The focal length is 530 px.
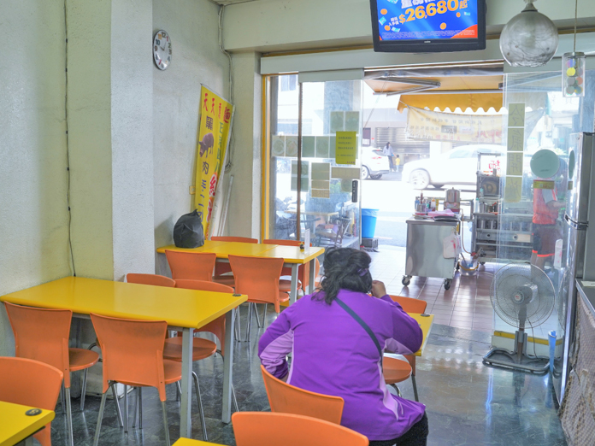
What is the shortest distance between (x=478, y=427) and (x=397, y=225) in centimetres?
918

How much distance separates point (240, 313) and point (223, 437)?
8.57 feet

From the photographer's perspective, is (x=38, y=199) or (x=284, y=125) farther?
(x=284, y=125)

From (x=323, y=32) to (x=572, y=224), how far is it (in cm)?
308

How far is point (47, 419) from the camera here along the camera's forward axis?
1804 millimetres

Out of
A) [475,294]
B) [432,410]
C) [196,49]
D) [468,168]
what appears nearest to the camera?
[432,410]

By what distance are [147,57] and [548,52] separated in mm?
2714

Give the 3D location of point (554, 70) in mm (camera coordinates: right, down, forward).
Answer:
(2185, -1298, 4476)

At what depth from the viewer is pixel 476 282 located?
24.2 feet

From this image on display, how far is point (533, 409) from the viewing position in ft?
11.5

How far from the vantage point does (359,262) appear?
7.21ft

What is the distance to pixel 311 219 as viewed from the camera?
6159 mm

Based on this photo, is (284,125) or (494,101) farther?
(494,101)

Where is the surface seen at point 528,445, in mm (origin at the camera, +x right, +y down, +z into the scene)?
(1322, 1272, 3054)

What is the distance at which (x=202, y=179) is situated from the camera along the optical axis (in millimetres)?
5580

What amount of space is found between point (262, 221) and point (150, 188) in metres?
2.35

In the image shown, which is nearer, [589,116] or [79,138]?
[79,138]

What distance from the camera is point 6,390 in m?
2.09

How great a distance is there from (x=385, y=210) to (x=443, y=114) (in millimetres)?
4156

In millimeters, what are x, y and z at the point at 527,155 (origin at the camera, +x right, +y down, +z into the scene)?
(1963, -575, 4517)

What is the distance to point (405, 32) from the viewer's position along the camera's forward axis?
4.59 meters

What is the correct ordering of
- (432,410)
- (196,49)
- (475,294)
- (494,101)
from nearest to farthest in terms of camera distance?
1. (432,410)
2. (196,49)
3. (475,294)
4. (494,101)

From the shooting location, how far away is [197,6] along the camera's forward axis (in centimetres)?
541
